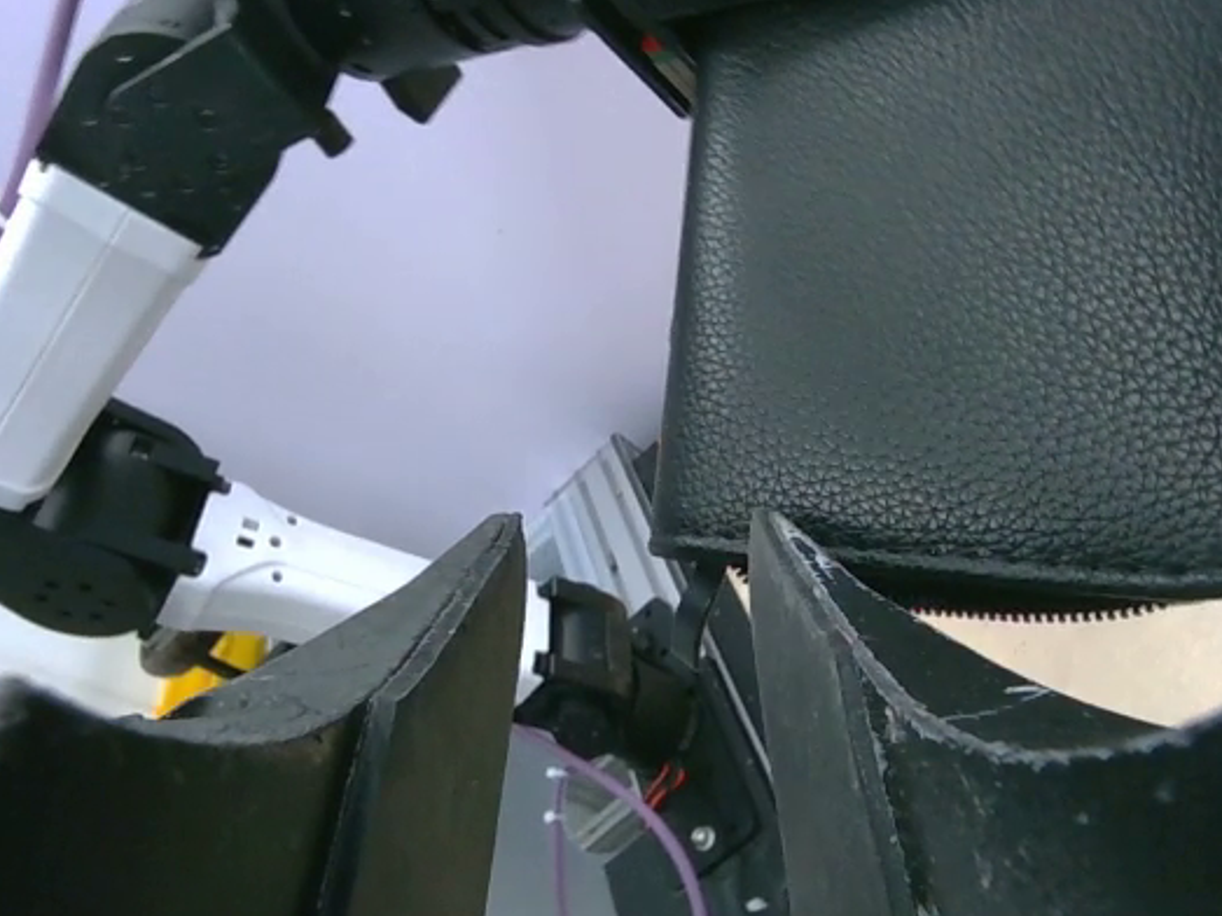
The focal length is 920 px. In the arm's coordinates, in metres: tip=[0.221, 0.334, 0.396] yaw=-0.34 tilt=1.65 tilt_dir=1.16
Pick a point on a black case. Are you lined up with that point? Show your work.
Black case: pixel (1001, 302)
Where the gripper would land if it went straight down: (700, 578)
Error right in the image ≈ 0.063 m
Error up in the image ≈ 0.019 m
Image right, in the arm's axes = (cos(yaw), sin(yaw)) = (cos(-0.34), sin(-0.34)) = (0.943, -0.333)
Image up, in the arm's axes = (-sin(yaw), cos(yaw)) = (0.333, 0.943)
Move = error right × image right + error up × image up = 0.063 × (0.943, -0.333) + 0.019 × (0.333, 0.943) = (0.066, -0.003) m
Target = tip + move = (0.221, 0.334) + (0.066, -0.003) = (0.287, 0.331) m
Distance to move = √(0.066² + (-0.003)²) = 0.066 m
Lined up (within 0.02 m)? 0.066 ≥ 0.02, so no
